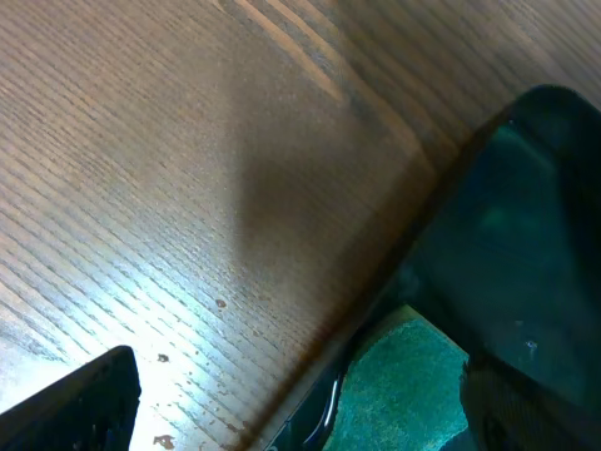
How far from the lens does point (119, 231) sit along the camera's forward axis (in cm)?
19.5

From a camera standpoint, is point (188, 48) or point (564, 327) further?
point (564, 327)

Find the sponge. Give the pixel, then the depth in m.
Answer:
[400, 375], 0.182 m

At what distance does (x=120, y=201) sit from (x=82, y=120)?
0.04m

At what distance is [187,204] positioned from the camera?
19.9 centimetres

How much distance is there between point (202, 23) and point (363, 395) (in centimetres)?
19.3

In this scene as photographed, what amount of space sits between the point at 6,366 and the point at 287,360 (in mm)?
132

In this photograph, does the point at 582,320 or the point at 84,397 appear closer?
the point at 84,397

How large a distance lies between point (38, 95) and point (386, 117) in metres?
0.17

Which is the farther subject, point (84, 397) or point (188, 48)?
point (188, 48)

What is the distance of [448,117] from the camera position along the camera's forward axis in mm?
217

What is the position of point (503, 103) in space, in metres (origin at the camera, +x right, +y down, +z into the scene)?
(0.111, -0.067, 0.220)

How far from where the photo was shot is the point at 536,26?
22.3 cm

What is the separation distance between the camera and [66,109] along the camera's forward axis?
7.53 inches

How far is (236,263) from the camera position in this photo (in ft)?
0.66

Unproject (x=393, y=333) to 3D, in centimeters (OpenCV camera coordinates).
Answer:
(4.2, 4.8, 18.2)

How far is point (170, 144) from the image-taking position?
19.8 centimetres

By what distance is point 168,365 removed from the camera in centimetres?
19.8
